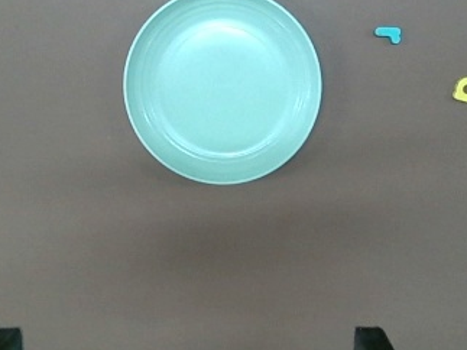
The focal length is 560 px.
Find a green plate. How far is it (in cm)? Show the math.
Location: (223, 84)
Edge pixels: (123, 86), (321, 86)
Size in pixels = 321 - 123 = 198 px
Real size ≈ 19.7 cm
Depth = focal length * real size / size in pixels = 560 * 19.7 / 198 = 55.7 cm
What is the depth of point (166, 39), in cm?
56.5
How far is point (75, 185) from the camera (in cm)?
60.7
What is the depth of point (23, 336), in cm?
64.0
